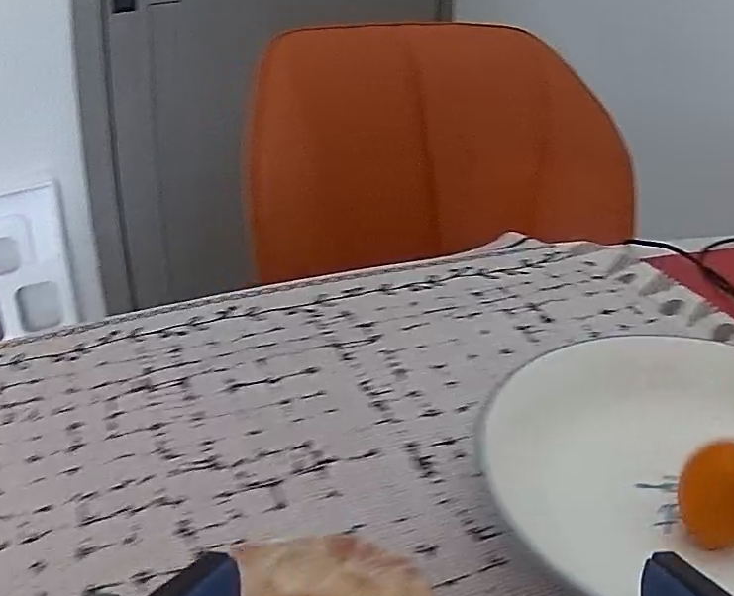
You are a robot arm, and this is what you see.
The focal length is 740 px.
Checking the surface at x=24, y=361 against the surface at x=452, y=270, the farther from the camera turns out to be the surface at x=452, y=270.
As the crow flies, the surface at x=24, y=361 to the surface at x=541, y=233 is 61 cm.
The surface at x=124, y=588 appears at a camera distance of 26 cm.
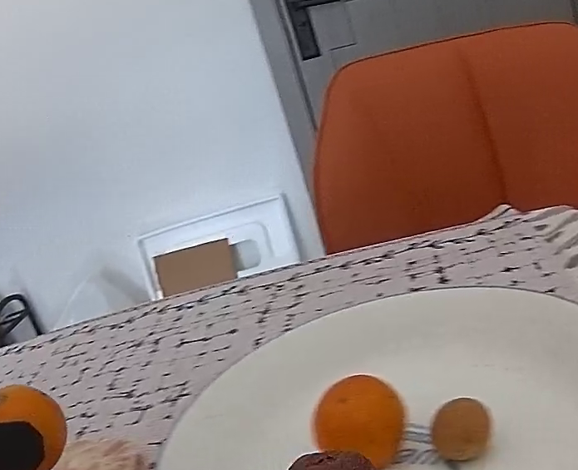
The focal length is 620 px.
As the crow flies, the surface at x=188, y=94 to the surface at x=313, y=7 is 42 cm.
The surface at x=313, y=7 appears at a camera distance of 162 cm.
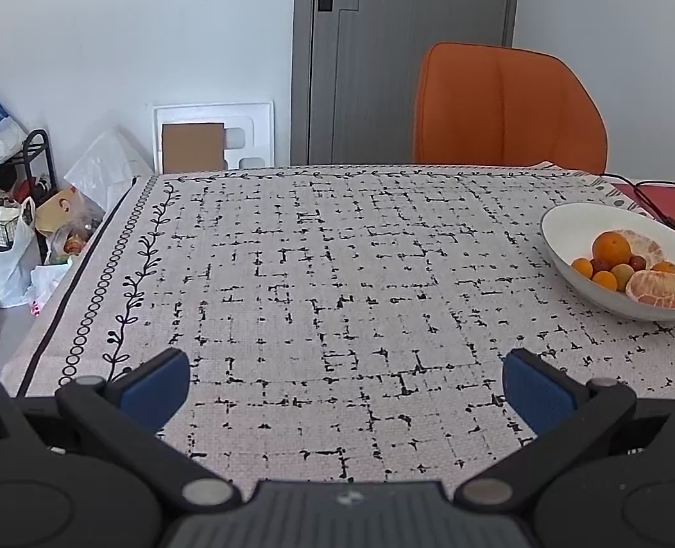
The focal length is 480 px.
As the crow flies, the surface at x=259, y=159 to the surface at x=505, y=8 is 118 cm.
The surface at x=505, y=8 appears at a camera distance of 163 cm.
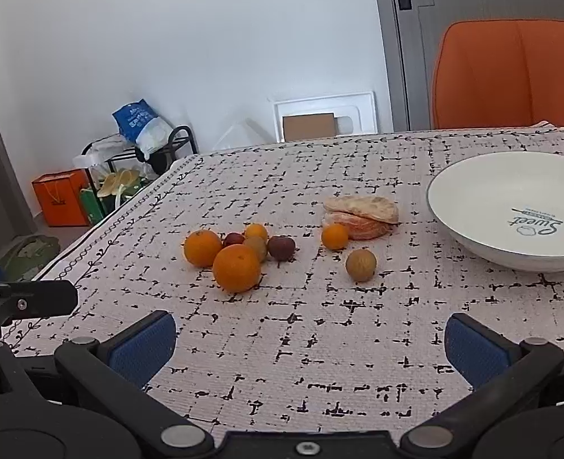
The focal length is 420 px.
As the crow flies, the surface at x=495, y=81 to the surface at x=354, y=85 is 107 cm.
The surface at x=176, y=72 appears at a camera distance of 197 cm.
